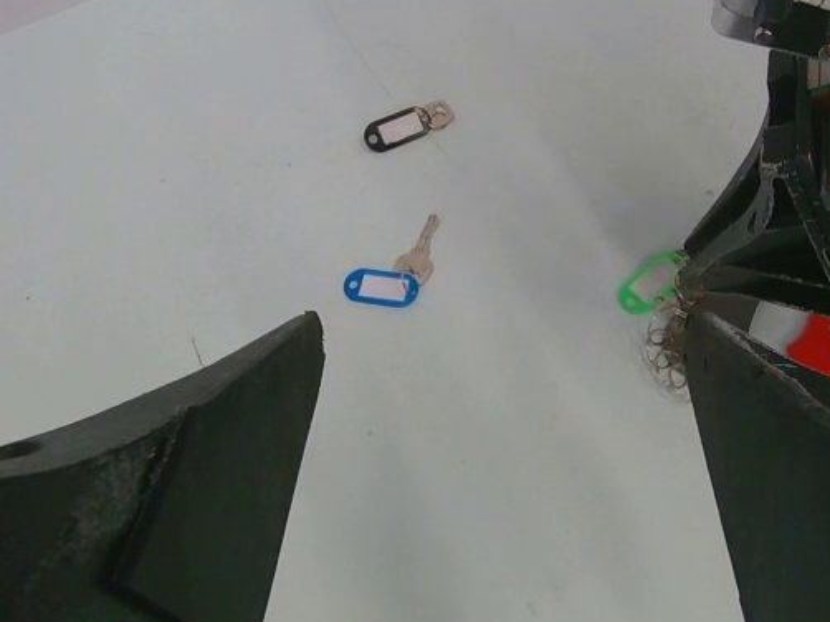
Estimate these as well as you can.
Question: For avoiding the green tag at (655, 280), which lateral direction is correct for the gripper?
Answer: left

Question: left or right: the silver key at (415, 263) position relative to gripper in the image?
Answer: left

